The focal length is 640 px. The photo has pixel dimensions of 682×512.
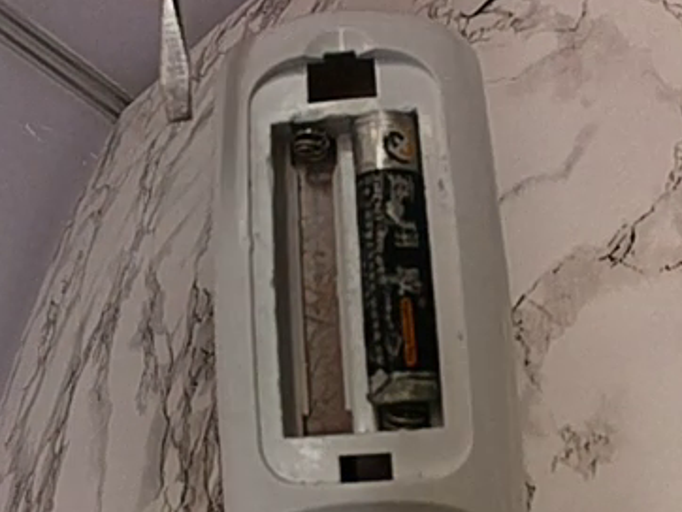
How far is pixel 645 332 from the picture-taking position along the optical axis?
152mm

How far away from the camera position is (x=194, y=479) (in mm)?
257

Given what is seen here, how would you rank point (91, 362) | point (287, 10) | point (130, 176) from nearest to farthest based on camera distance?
1. point (91, 362)
2. point (287, 10)
3. point (130, 176)

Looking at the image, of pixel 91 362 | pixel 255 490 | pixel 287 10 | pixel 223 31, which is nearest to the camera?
pixel 255 490

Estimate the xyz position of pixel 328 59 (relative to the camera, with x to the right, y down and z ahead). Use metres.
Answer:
(-0.002, -0.030, 0.095)

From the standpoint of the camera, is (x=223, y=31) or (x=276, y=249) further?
(x=223, y=31)

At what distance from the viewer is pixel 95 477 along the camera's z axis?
32.5 centimetres

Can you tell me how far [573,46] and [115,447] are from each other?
11.84 inches

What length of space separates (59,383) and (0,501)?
0.110m

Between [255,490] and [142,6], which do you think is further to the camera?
[142,6]

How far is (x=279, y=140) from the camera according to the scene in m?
0.094

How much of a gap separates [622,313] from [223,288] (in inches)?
4.61

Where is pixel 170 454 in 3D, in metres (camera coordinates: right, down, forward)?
(-0.081, 0.091, 0.280)

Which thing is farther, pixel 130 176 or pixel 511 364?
pixel 130 176

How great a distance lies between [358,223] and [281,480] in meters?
0.037

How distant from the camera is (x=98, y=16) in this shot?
2.404 ft

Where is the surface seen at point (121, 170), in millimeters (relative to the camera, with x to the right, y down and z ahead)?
(-222, -89, 618)

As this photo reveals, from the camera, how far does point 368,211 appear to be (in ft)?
0.294

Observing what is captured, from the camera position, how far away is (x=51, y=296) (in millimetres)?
576

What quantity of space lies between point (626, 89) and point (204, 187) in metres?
0.288

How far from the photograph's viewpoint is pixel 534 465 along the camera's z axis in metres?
0.154

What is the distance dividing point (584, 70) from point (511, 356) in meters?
0.174

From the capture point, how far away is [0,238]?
0.649m
